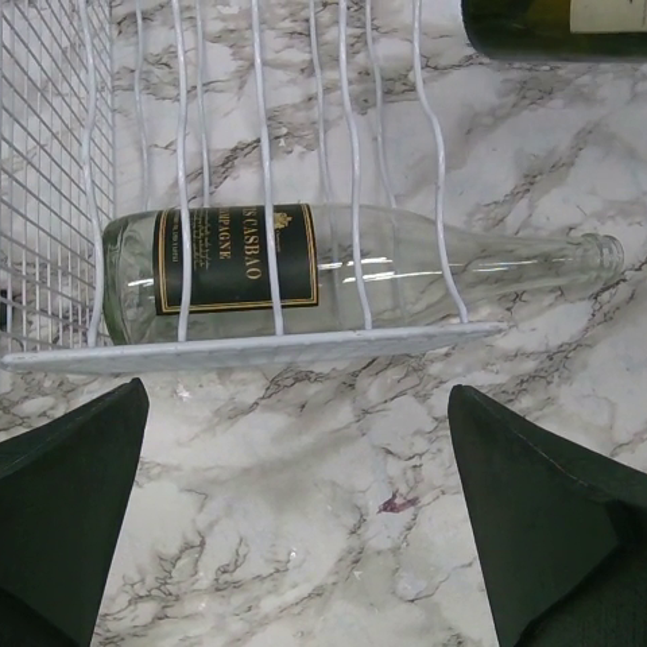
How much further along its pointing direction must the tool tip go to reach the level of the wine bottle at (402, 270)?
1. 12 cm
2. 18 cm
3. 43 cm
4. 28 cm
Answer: 2. 18 cm
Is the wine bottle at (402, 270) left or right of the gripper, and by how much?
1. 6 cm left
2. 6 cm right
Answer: 2. 6 cm right
